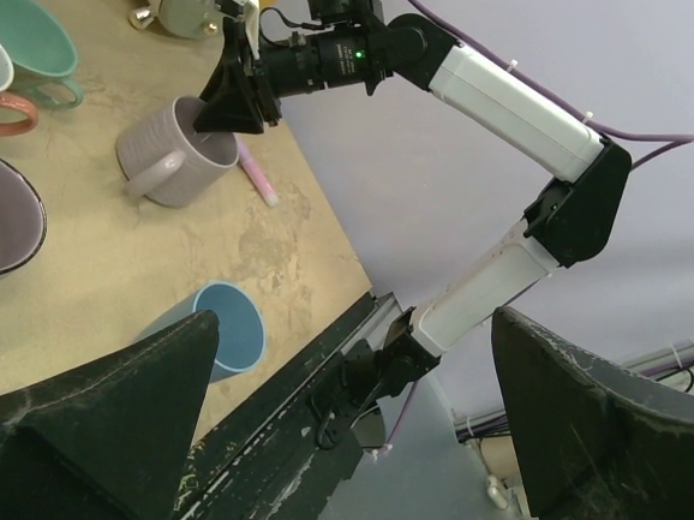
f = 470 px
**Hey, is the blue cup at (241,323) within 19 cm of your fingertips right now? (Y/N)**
N

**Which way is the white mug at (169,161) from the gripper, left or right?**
left

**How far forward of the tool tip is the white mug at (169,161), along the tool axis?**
29.0 cm

